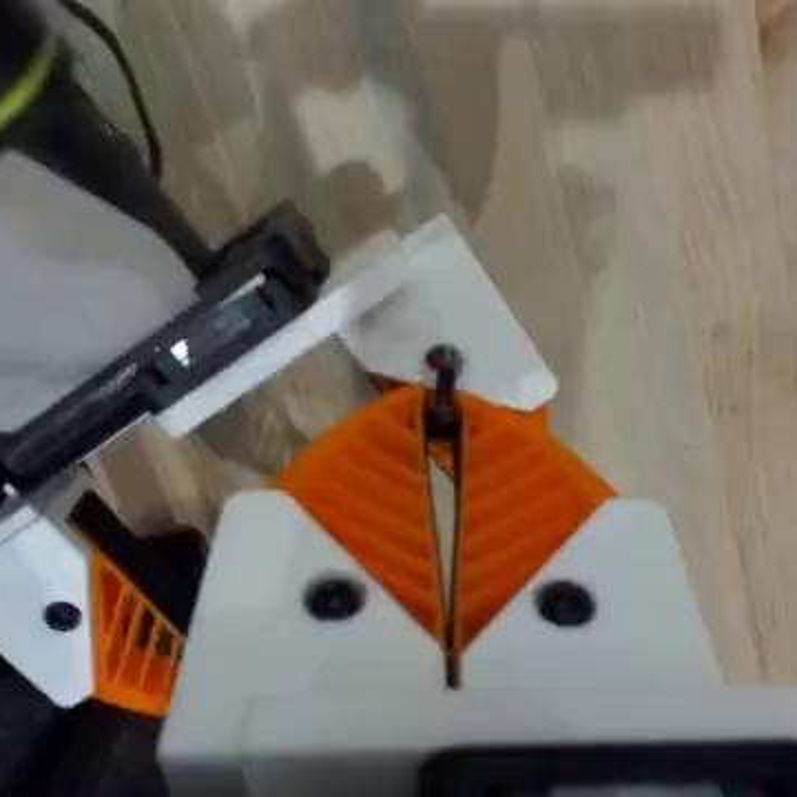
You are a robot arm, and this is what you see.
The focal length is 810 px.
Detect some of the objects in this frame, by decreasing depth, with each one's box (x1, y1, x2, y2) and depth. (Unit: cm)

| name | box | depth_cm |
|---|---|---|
| dark round object | [44, 600, 82, 633] | 21.5 |
| dark round object | [303, 576, 365, 622] | 9.9 |
| dark round object | [536, 580, 596, 629] | 9.7 |

